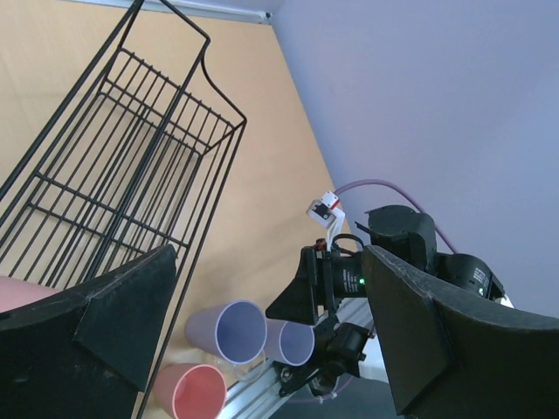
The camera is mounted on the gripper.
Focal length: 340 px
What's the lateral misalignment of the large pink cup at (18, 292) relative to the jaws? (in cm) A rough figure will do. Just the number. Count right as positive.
-16
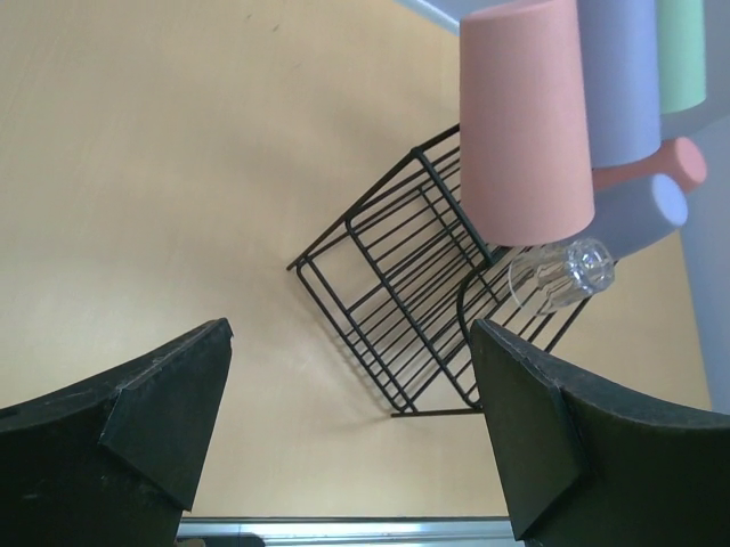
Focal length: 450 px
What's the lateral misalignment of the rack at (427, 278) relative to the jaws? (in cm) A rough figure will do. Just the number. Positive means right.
8
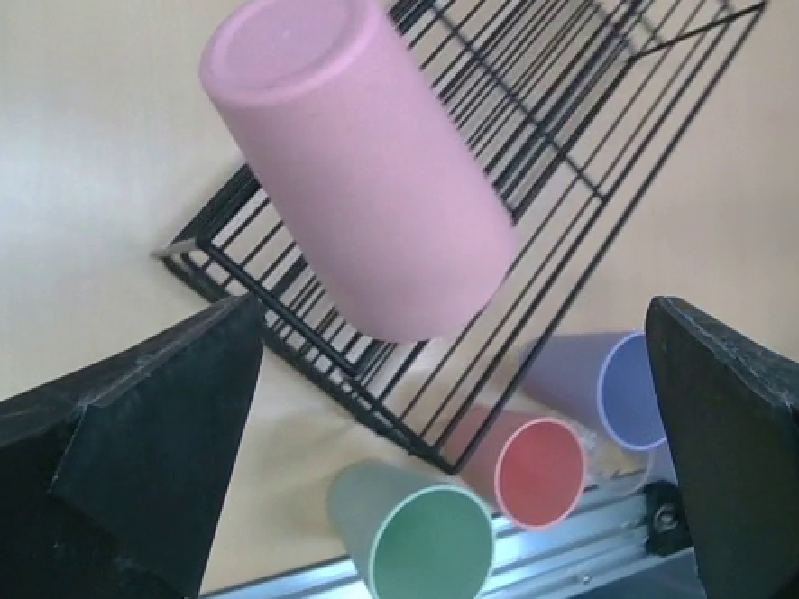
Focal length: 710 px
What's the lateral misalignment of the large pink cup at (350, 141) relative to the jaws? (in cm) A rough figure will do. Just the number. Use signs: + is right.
-3
